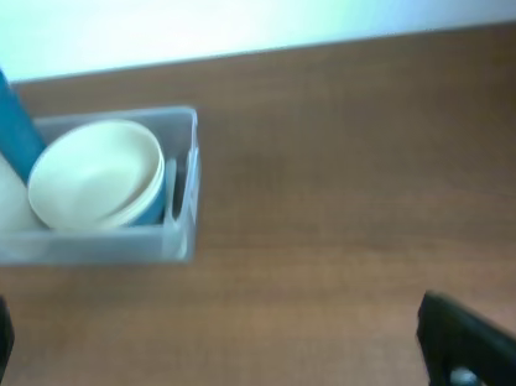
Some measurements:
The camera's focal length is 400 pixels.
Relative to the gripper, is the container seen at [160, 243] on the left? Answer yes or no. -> Yes
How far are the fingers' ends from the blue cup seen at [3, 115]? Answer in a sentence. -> The blue cup seen at [3, 115] is located 442 millimetres from the end effector's fingertips.
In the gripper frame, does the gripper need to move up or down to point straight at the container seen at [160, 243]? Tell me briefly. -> Go down.
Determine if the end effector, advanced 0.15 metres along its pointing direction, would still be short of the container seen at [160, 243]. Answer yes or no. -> Yes
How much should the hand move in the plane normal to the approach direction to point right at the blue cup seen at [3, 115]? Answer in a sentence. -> The gripper should go 234 millimetres to the left and 61 millimetres down.
